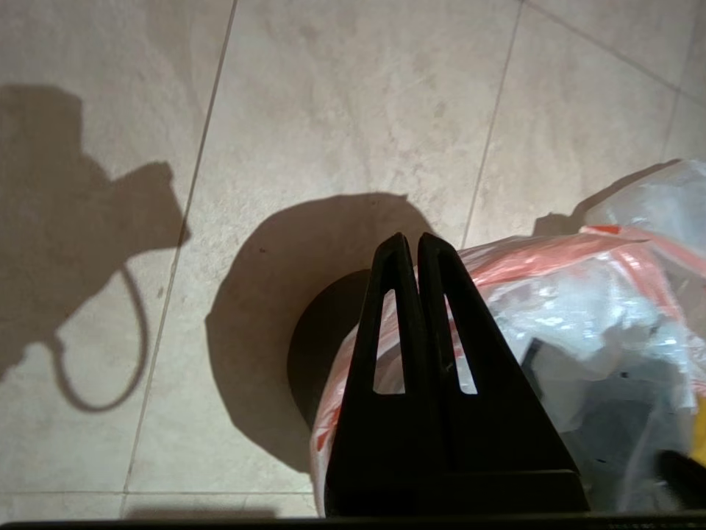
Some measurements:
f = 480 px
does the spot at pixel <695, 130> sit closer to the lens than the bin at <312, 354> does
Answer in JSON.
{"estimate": false}
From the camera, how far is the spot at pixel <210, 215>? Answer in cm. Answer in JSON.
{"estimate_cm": 46.0}
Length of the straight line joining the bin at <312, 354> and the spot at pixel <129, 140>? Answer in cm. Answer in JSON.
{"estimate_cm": 26.4}
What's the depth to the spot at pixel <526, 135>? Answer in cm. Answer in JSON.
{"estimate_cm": 57.8}
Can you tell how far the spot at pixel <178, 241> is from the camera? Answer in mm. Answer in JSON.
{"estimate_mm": 452}
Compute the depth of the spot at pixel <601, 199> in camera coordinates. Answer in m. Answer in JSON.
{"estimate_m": 0.631}
